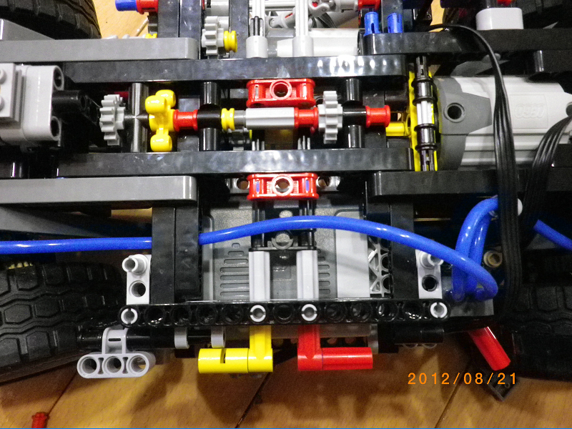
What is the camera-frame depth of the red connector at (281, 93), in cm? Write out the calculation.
Opposite edges: (248, 93), (314, 93)
Real size parallel to the image plane ≈ 2.2 cm
Size in pixels = 314 − 248 = 66 px
Focal length ≈ 460 px
Distance = focal length × real size / size in pixels = 460 × 2.2 / 66 = 15.3 cm
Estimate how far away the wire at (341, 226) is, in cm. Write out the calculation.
Opposite edges: (198, 235), (497, 292)
Real size parallel to the image plane ≈ 9.4 cm
Size in pixels = √((497 − 198)² + (292 − 235)²) = 304 px
Distance = focal length × real size / size in pixels = 460 × 9.4 / 304 = 14.2 cm
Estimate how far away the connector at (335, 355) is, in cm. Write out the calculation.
Opposite edges: (297, 349), (371, 350)
Real size parallel to the image plane ≈ 2.5 cm
Size in pixels = √((371 − 297)² + (350 − 349)²) = 74 px
Distance = focal length × real size / size in pixels = 460 × 2.5 / 74 = 15.5 cm
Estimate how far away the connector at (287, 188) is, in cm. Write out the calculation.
Opposite edges: (248, 187), (316, 185)
Real size parallel to the image plane ≈ 2.2 cm
Size in pixels = √((316 − 248)² + (187 − 185)²) = 68 px
Distance = focal length × real size / size in pixels = 460 × 2.2 / 68 = 14.9 cm
